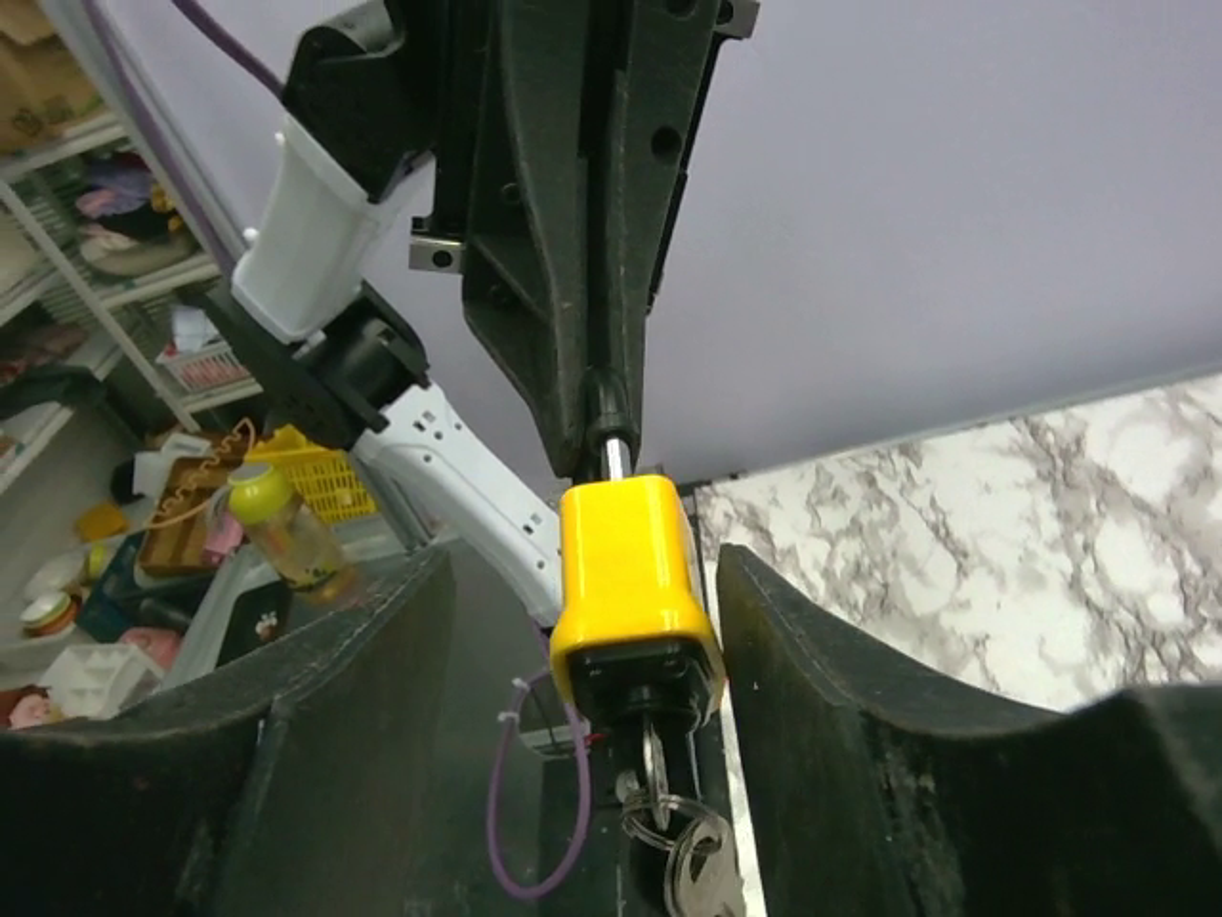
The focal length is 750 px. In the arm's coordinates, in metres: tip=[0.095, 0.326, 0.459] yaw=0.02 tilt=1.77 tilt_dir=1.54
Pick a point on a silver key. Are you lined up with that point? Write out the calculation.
Silver key: pixel (701, 864)
Spot straight below the gripper: (585, 561)
Gap right in the image ≈ 0.011 m
Gap up in the image ≈ -0.043 m
Image right, in the arm's axes = (cos(yaw), sin(yaw)) = (cos(0.02), sin(0.02)) = (1.000, 0.020)
Image up, in the arm's axes = (-sin(yaw), cos(yaw)) = (-0.020, 1.000)
Move = gap right × image right + gap up × image up = 0.011 × (1.000, 0.020) + (-0.043) × (-0.020, 1.000) = (0.012, -0.043) m
New position = tip + move = (0.095, 0.326) + (0.012, -0.043) = (0.107, 0.283) m
Distance to move = √(0.012² + (-0.043)²) = 0.045 m
Lined up (within 0.02 m)? 0.045 ≥ 0.02, so no
